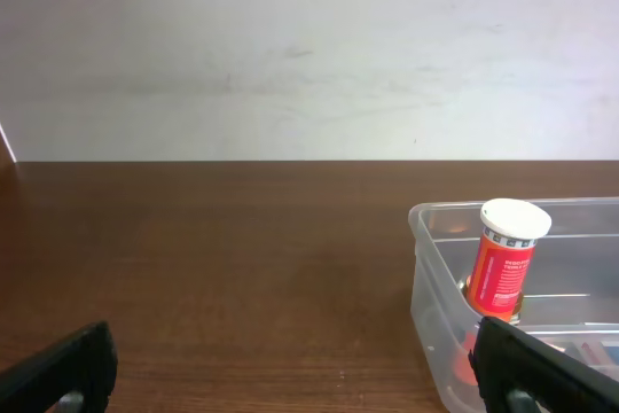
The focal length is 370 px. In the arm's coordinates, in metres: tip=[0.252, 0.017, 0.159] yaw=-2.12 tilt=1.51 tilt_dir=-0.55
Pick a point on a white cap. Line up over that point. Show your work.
White cap: pixel (511, 217)
Spot straight below the gripper: below the image
Gap right in the image ≈ 0.116 m
Gap up in the image ≈ 0.109 m
Image right, in the arm's axes = (cos(yaw), sin(yaw)) = (cos(-2.12), sin(-2.12)) = (-0.522, -0.853)
Image up, in the arm's axes = (-sin(yaw), cos(yaw)) = (0.853, -0.522)
Move = gap right * image right + gap up * image up = 0.116 * (-0.522, -0.853) + 0.109 * (0.853, -0.522) = (0.032, -0.156) m
Target = tip + move = (0.252, 0.017) + (0.032, -0.156) = (0.284, -0.139) m
Distance to move = sqrt(0.032^2 + (-0.156)^2) = 0.159 m
Lined up before moving (within 0.02 m)? 0.159 >= 0.02, so no
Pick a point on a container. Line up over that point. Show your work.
Container: pixel (593, 285)
Spot straight below the gripper: below the image
Gap right in the image ≈ 0.261 m
Gap up in the image ≈ 0.189 m
Image right, in the arm's axes = (cos(yaw), sin(yaw)) = (cos(-2.12), sin(-2.12)) = (-0.522, -0.853)
Image up, in the arm's axes = (-sin(yaw), cos(yaw)) = (0.853, -0.522)
Move = gap right * image right + gap up * image up = 0.261 * (-0.522, -0.853) + 0.189 * (0.853, -0.522) = (0.025, -0.321) m
Target = tip + move = (0.252, 0.017) + (0.025, -0.321) = (0.277, -0.304) m
Distance to move = sqrt(0.025^2 + (-0.321)^2) = 0.322 m
Lined up before moving (within 0.02 m)? 0.322 >= 0.02, so no
